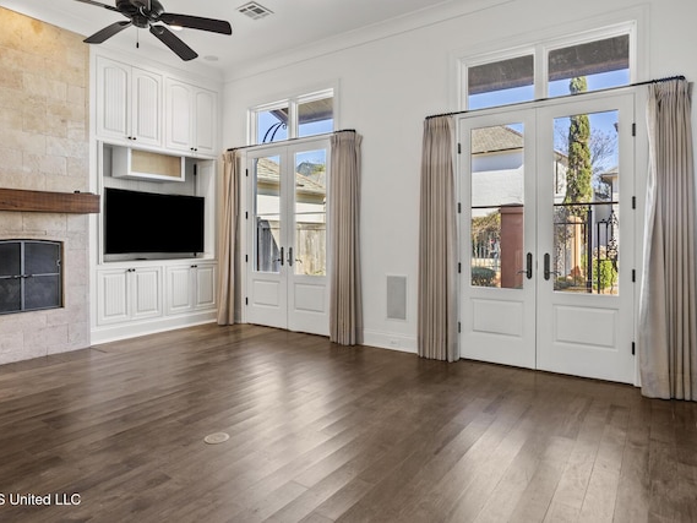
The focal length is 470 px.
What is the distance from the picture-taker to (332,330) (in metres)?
5.74

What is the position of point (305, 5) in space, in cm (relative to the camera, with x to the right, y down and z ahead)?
(-45, -271, 497)

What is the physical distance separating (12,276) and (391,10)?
4884 mm

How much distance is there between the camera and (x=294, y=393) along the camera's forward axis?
381 centimetres

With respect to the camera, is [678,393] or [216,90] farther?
[216,90]

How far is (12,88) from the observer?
16.2ft

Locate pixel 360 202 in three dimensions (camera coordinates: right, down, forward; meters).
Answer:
(0.15, -0.71, 5.63)

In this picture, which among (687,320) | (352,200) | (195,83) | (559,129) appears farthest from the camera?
(195,83)

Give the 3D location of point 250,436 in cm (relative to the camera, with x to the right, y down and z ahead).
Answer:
(-62, 111, 298)

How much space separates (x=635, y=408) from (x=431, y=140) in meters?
3.09

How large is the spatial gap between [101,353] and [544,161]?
5060 millimetres

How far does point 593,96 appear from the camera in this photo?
13.4 feet

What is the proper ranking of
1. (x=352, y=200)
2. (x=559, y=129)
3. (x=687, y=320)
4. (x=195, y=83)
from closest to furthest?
(x=687, y=320) → (x=559, y=129) → (x=352, y=200) → (x=195, y=83)

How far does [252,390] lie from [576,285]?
3029mm

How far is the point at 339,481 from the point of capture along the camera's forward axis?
241 cm

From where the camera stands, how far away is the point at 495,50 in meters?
4.66

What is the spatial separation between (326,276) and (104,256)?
2836 millimetres

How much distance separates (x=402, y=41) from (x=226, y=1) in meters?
1.93

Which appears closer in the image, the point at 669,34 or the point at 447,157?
the point at 669,34

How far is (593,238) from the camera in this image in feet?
13.6

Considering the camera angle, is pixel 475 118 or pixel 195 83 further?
pixel 195 83

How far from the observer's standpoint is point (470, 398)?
366 centimetres

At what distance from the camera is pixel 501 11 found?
461cm
